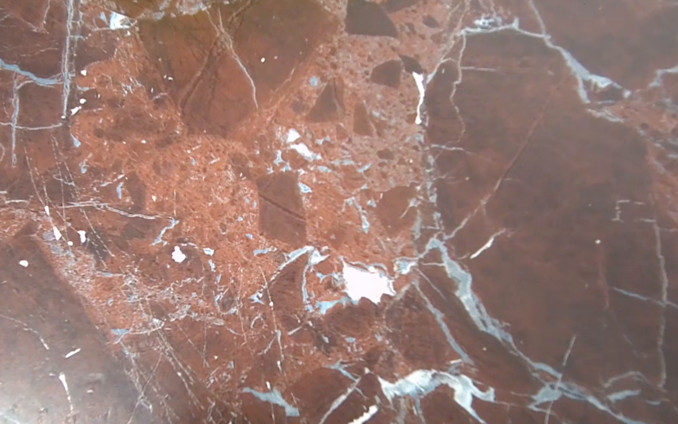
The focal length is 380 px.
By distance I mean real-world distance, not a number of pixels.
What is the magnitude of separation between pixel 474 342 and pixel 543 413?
1.28 inches

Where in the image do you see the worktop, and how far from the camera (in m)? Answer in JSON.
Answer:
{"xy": [249, 154], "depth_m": 0.173}

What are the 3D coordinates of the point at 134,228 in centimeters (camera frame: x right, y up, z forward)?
(-8.7, -0.6, 14.8)

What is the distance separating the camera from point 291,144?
0.179m

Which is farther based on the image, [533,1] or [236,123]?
[533,1]

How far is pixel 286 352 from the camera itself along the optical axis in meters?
0.144

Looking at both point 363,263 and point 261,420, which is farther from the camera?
point 363,263

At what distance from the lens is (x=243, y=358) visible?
0.139 metres

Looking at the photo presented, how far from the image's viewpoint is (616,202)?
20.0cm

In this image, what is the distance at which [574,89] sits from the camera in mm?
221

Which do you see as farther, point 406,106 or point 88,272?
point 406,106

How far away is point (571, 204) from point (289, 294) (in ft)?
0.423

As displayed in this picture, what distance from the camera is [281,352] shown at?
14.3cm

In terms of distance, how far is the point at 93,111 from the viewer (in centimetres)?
16.5

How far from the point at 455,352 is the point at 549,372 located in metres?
0.035

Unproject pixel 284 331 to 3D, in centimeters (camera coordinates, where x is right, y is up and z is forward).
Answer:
(-2.2, -4.4, 14.6)

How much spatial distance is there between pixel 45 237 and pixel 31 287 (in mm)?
21

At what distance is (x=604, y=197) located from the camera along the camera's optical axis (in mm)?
200
